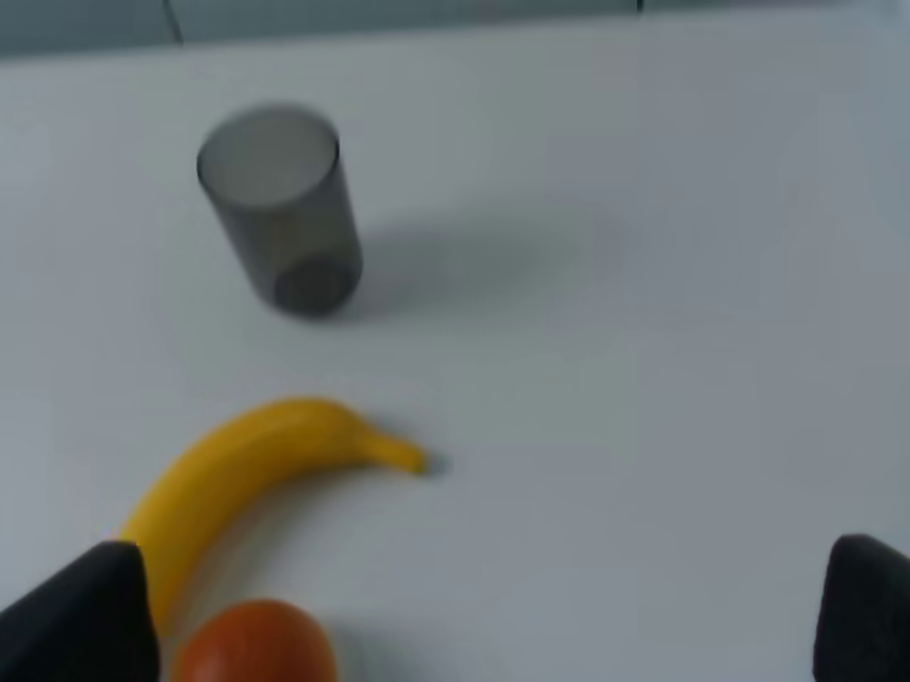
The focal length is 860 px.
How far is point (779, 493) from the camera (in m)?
0.418
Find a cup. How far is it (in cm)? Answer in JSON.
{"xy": [280, 209], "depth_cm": 40.1}
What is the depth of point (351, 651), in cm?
38.6
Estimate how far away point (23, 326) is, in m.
0.495
